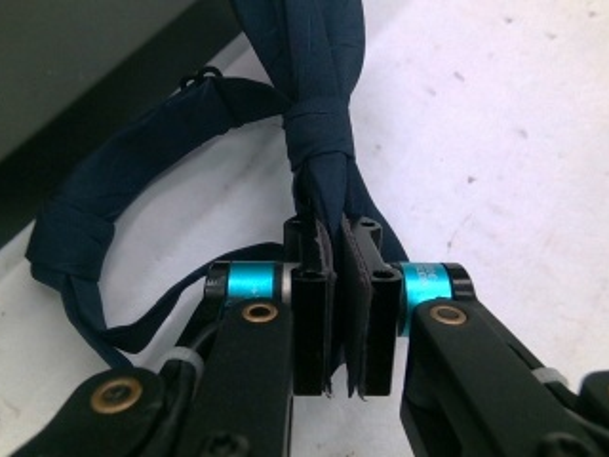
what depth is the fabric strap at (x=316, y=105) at 94 millimetres
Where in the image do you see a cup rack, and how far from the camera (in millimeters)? I can't spot any cup rack.
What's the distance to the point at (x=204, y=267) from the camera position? 122 millimetres
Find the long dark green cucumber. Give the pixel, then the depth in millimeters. This photo doesn't show any long dark green cucumber.
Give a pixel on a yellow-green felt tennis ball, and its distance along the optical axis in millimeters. I don't see a yellow-green felt tennis ball.
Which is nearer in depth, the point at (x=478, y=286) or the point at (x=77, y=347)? the point at (x=77, y=347)
